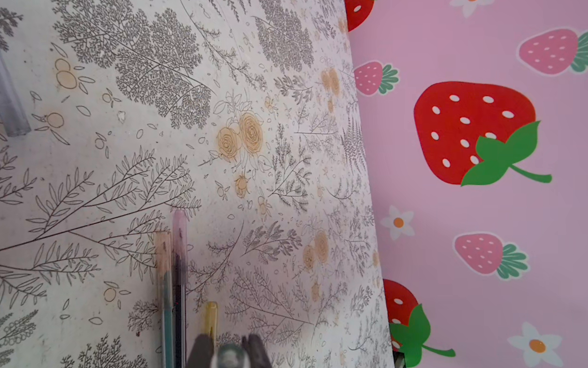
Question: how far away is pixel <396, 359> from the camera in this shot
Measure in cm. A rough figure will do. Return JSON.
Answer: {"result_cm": 65}

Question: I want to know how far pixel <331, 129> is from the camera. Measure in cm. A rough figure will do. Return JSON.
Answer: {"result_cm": 48}

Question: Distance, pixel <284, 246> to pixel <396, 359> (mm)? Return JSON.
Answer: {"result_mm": 438}

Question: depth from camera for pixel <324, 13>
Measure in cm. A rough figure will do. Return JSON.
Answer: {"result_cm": 53}

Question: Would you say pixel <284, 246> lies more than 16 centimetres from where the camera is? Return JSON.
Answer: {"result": true}

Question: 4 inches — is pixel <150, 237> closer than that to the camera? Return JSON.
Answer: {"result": false}

